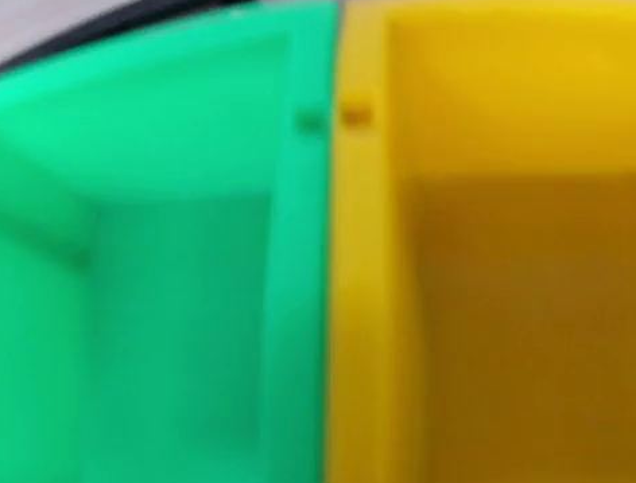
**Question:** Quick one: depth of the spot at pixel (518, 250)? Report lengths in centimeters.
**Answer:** 16.4 cm.

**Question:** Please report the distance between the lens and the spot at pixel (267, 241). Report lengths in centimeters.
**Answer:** 18.6 cm.

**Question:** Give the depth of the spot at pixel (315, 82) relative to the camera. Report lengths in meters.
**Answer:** 0.111 m.

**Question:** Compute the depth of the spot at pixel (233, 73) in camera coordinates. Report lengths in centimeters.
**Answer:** 13.7 cm.

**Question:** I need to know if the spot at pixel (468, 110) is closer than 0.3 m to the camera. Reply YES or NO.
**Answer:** YES.

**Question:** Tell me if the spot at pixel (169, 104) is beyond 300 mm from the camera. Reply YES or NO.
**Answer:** NO.

